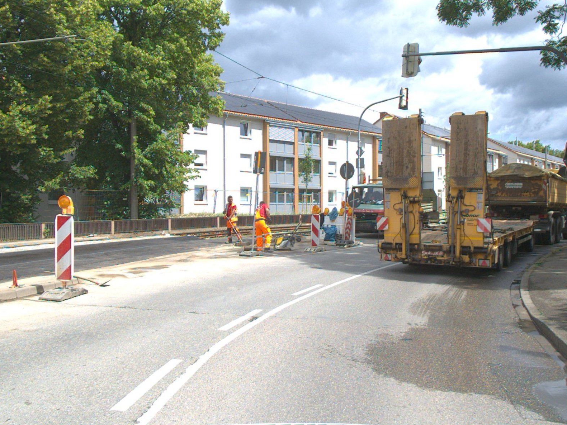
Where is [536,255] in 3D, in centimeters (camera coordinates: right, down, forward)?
(781, 126, 1796)

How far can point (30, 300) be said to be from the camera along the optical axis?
9.08m

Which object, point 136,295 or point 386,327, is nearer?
point 386,327

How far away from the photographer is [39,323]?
739cm

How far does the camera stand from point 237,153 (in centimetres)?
4706

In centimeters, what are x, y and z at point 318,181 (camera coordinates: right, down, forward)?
(328, -274, 5395)

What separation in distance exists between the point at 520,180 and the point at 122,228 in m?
17.0

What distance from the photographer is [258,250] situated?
61.5 ft

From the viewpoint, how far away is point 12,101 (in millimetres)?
23192

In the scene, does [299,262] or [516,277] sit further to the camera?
[299,262]

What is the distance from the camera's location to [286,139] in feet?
166

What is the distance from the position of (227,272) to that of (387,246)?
3.68m

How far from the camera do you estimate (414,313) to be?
8502 millimetres

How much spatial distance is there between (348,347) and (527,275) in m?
7.29

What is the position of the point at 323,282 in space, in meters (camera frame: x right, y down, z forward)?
(0.80, 1.34, 11.66)

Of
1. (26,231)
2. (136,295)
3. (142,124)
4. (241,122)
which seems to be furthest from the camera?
(241,122)

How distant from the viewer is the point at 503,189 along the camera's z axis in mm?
22589

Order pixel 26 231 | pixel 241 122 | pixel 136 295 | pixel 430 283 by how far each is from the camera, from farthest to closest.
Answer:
pixel 241 122
pixel 26 231
pixel 430 283
pixel 136 295

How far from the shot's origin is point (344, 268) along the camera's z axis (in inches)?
558

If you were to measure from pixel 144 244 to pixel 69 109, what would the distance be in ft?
29.8

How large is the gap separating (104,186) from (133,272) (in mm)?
19100

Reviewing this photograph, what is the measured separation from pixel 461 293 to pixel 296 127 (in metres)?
41.9

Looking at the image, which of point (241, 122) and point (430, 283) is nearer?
point (430, 283)
